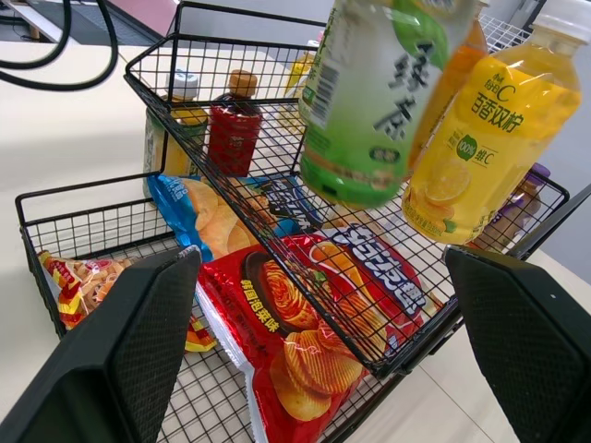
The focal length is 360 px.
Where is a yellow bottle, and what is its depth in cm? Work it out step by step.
Pixel: (481, 147)
Opposite edges: (455, 98), (536, 161)
Apparent size = √((536 − 455)² + (161 − 98)²) = 103 px
Physical size ≈ 6.0 cm
Depth = focal length × physical size ÷ apparent size = 360 × 6.0 ÷ 103 = 21.0 cm
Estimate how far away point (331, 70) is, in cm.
18.0
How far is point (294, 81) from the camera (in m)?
0.552
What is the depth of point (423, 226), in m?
0.251
